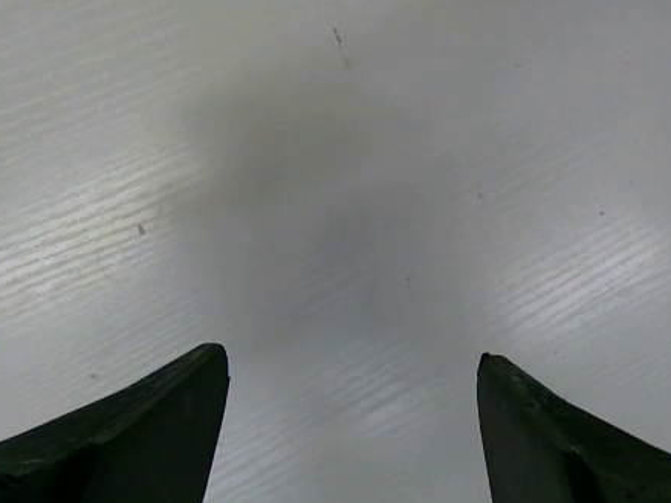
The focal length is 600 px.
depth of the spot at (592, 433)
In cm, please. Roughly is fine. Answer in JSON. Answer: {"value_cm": 9}
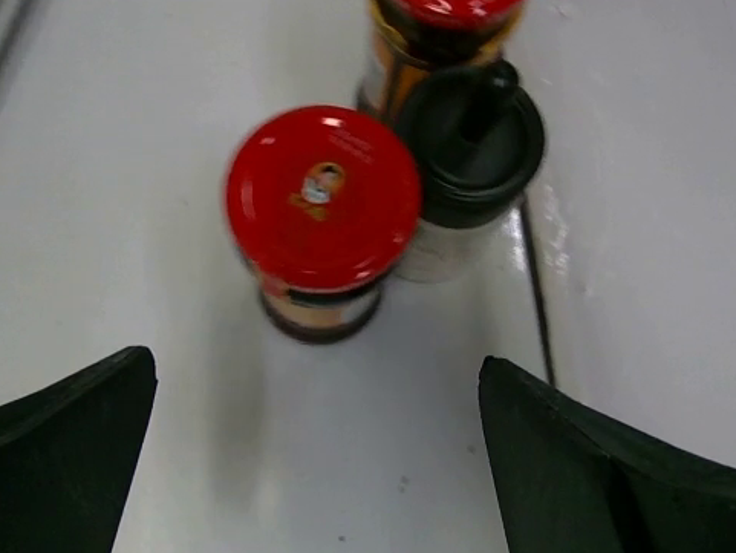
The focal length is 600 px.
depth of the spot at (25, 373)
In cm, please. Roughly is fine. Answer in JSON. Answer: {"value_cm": 30}
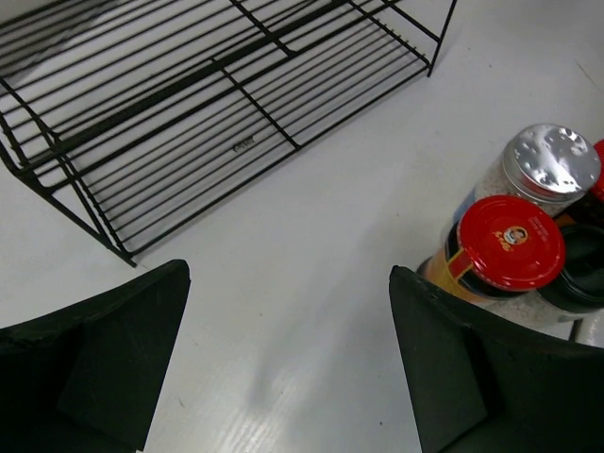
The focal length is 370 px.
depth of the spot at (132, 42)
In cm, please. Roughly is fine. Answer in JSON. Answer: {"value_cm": 50}
